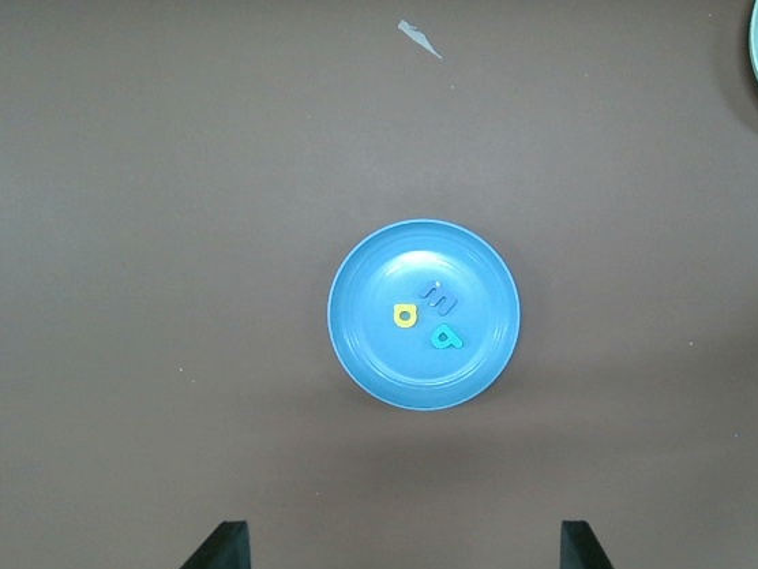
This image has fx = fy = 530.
**Question:** The blue plate seen at column 423, row 306 is how far from the camera?
**Answer:** about 55.6 centimetres

**Question:** Teleop here, how wide is the blue plate seen at column 423, row 306 so I can set the jaws?
**Answer:** about 19.6 centimetres

